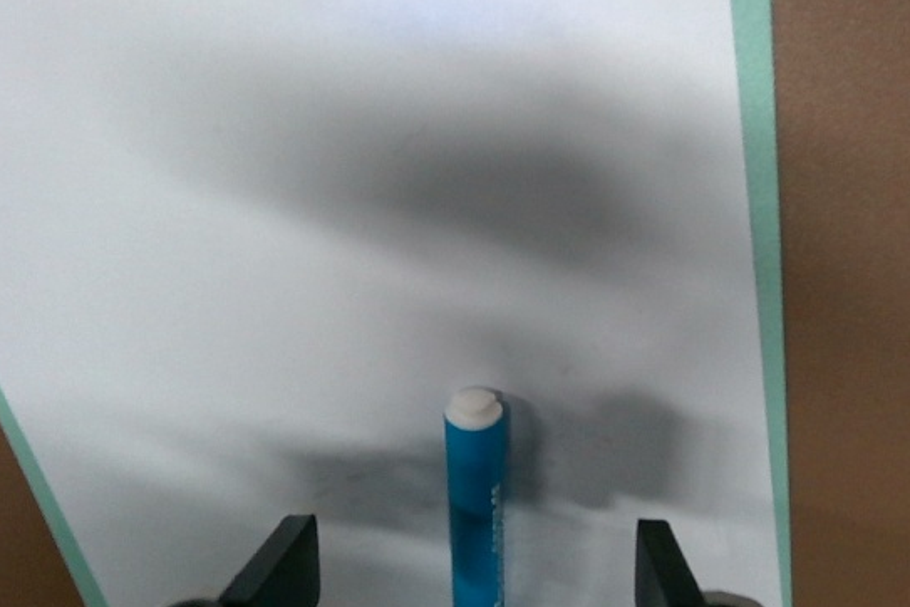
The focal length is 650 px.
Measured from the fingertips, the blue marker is 2 centimeters away.
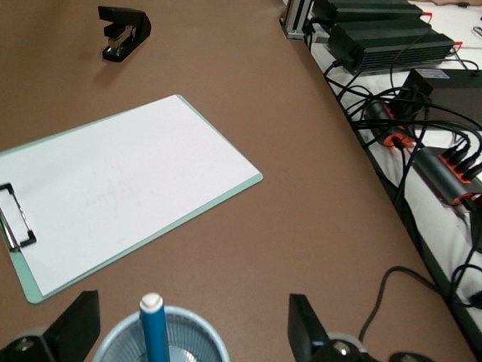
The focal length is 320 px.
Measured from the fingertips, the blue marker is 7 centimeters away.
